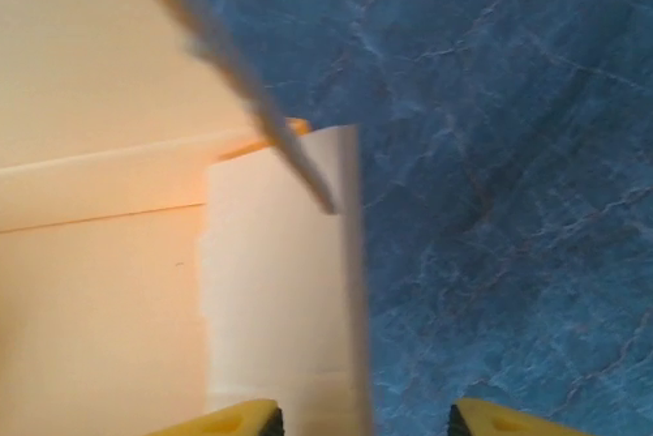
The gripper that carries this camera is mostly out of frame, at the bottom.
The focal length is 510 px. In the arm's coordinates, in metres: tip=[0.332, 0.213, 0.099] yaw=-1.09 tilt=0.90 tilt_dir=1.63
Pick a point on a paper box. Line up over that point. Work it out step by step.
Paper box: at (282, 313)
Spot straight below the gripper: (365, 421)
Gap right in the picture ~ -0.019 m
Gap up in the picture ~ 0.017 m
Picture right, in the arm's axes = (cos(yaw), sin(yaw)) = (cos(-1.09), sin(-1.09)) = (0.462, -0.887)
Picture up, in the arm's axes = (-sin(yaw), cos(yaw)) = (0.887, 0.462)
Move = gap right * picture right + gap up * picture up = -0.019 * (0.462, -0.887) + 0.017 * (0.887, 0.462) = (0.006, 0.025) m
New position = tip + move = (0.332, 0.213) + (0.006, 0.025) = (0.338, 0.238) m
Distance to move = sqrt(0.006**2 + 0.025**2) = 0.026 m
Lined up already (within 0.02 m)? 0.026 >= 0.02, so no
